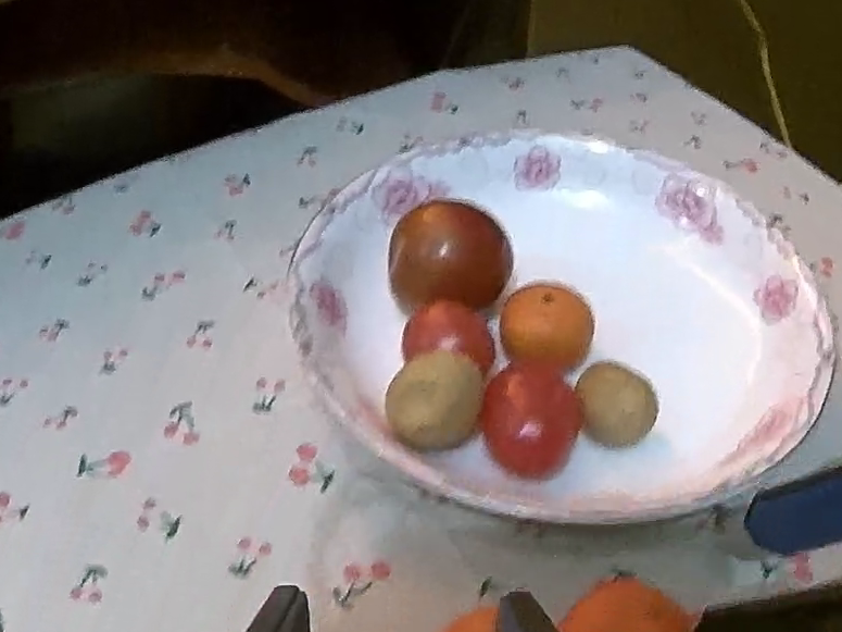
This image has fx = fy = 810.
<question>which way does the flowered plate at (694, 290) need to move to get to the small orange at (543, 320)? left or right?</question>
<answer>left</answer>
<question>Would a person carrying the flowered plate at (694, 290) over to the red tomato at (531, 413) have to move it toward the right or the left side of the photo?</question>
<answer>left</answer>
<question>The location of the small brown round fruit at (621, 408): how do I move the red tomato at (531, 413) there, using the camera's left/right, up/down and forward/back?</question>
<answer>right: 0.028 m, then up: 0.002 m, then forward: 0.008 m</answer>
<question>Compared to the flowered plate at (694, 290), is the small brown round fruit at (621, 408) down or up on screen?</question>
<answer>down</answer>
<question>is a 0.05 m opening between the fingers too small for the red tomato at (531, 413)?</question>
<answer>no</answer>
